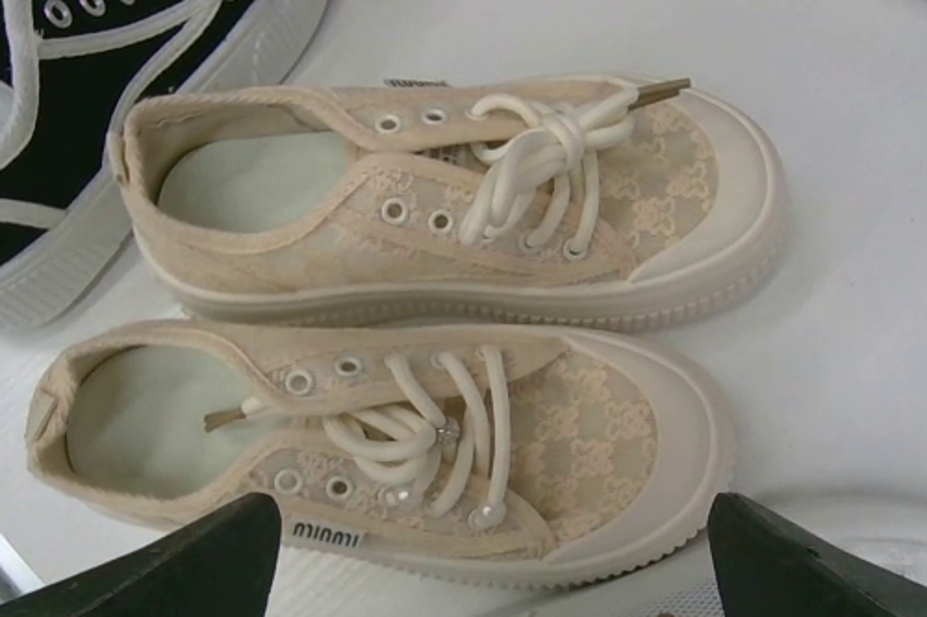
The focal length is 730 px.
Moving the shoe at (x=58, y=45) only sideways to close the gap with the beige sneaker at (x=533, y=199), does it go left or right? right
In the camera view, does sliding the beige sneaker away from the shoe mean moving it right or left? right
